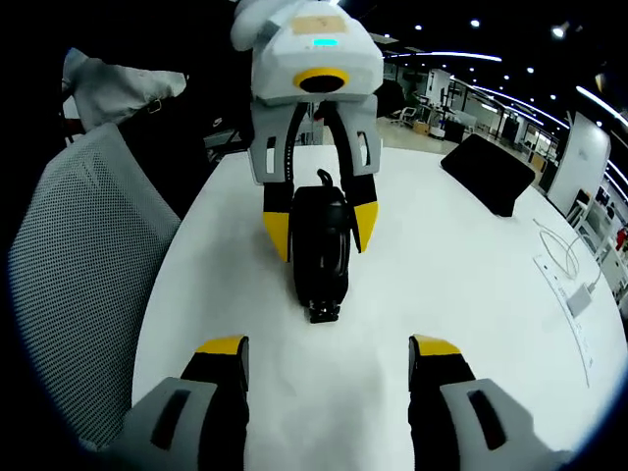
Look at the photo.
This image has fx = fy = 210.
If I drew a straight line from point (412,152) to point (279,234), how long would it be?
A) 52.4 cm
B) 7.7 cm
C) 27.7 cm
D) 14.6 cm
A) 52.4 cm

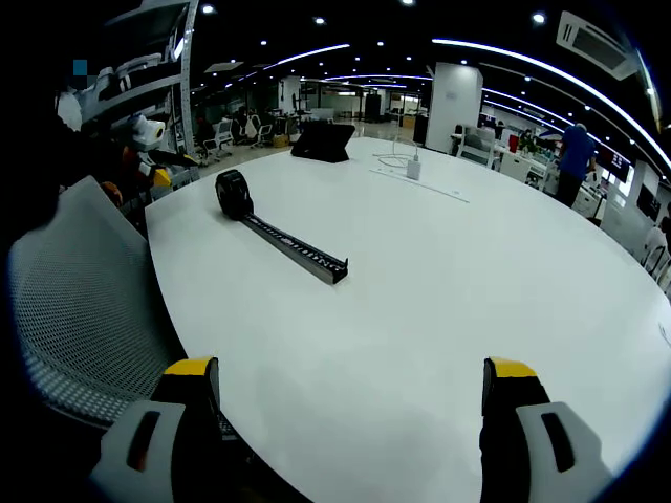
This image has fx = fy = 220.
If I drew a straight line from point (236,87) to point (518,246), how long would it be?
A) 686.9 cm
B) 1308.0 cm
A) 686.9 cm

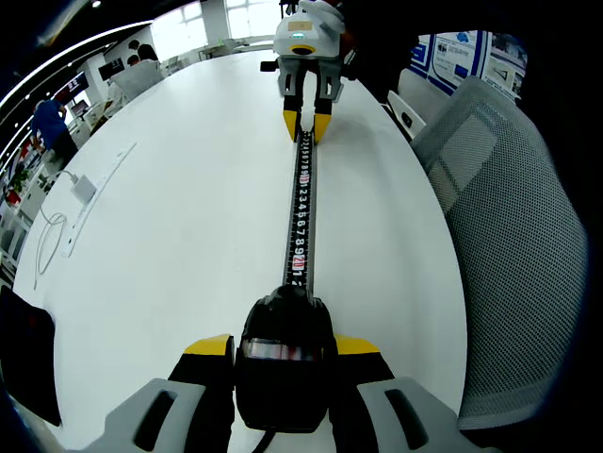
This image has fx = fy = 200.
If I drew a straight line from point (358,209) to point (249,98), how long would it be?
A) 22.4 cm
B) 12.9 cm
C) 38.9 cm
C) 38.9 cm

